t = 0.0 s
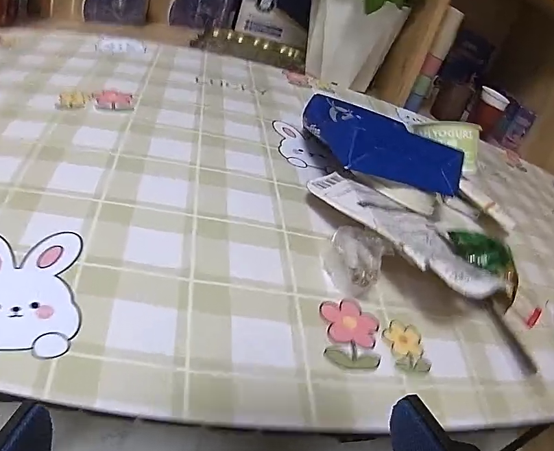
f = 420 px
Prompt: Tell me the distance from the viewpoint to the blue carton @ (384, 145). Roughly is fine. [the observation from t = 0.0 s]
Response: 13 inches

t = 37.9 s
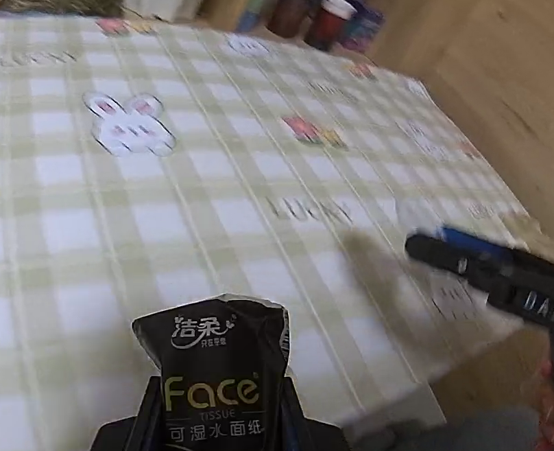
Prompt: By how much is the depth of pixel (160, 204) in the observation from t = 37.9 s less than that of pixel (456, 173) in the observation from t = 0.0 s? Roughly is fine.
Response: 2 inches

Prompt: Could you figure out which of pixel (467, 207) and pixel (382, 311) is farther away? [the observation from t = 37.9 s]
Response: Pixel (467, 207)

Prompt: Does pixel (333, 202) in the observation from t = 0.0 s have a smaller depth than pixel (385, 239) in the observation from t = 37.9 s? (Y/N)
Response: Y

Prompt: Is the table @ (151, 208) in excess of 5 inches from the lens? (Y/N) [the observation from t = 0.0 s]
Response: Y

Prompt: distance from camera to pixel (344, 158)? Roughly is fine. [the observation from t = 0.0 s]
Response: 13 inches

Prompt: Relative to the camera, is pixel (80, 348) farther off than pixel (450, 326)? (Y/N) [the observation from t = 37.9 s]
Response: N

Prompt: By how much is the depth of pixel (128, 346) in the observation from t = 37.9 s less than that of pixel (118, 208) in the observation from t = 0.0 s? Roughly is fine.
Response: 2 inches

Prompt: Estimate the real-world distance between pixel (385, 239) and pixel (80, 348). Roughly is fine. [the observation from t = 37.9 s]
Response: 12 inches

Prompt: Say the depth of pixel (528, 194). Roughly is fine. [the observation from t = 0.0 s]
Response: 24 inches

